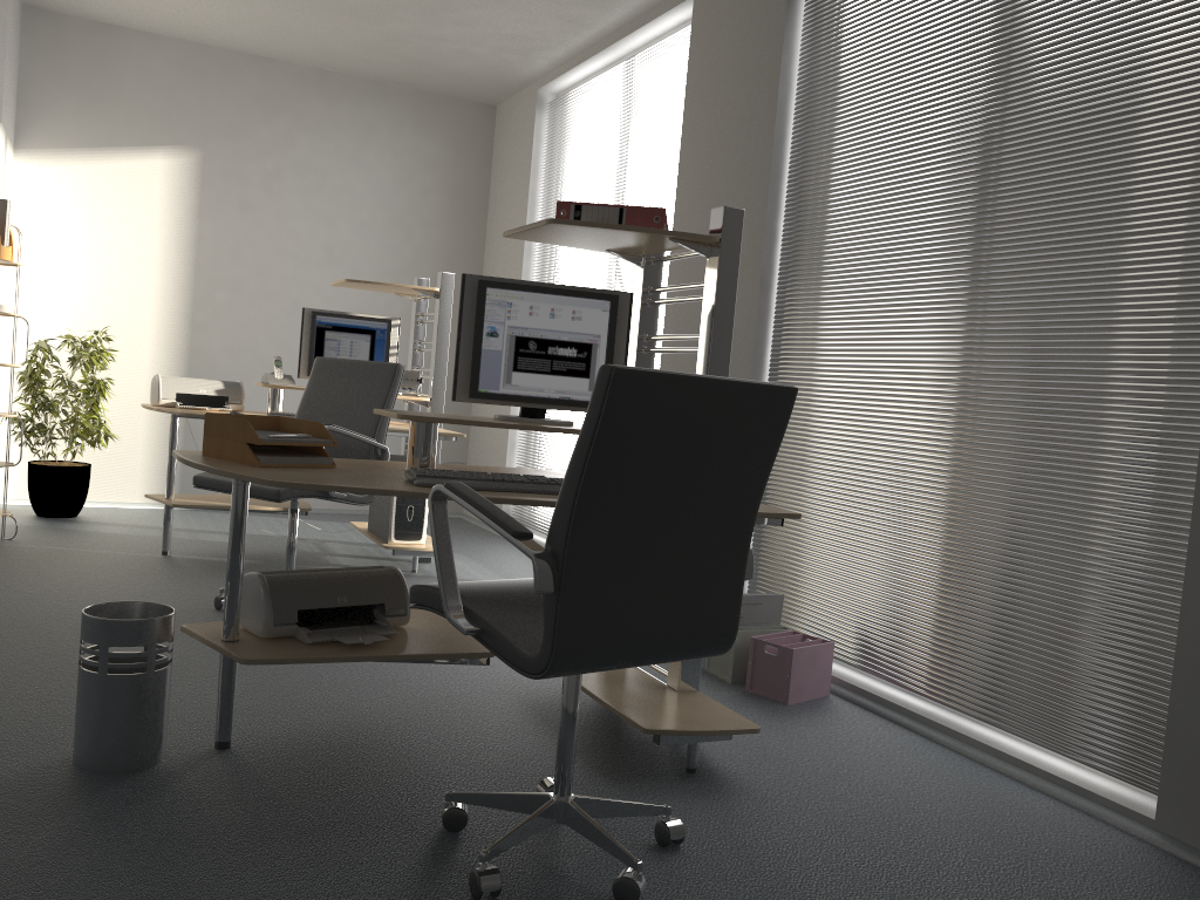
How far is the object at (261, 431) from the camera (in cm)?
280.8
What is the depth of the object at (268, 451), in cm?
281.1
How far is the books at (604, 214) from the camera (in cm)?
315.7
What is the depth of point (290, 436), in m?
2.733
